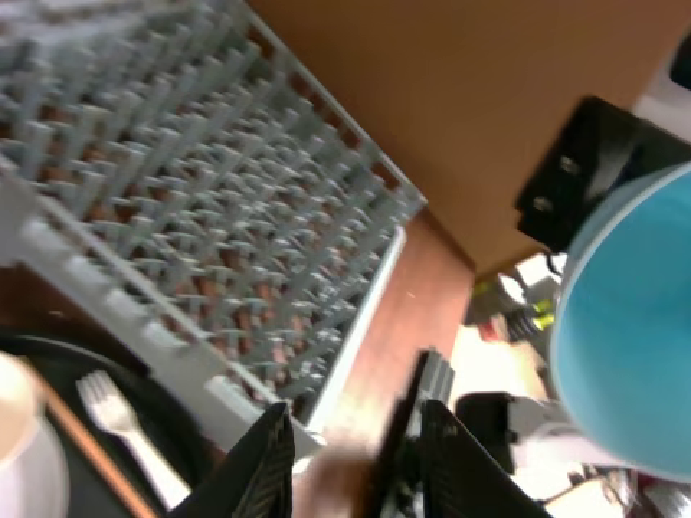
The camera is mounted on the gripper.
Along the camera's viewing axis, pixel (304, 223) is 655 millimeters out.
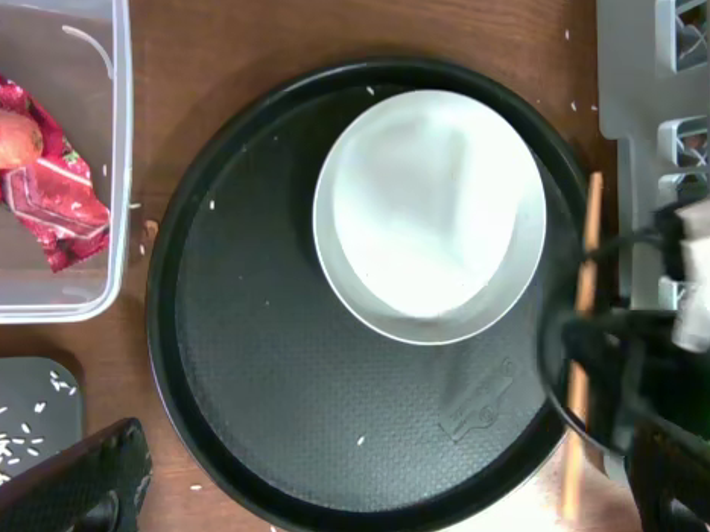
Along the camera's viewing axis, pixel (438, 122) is 370 millimeters out.
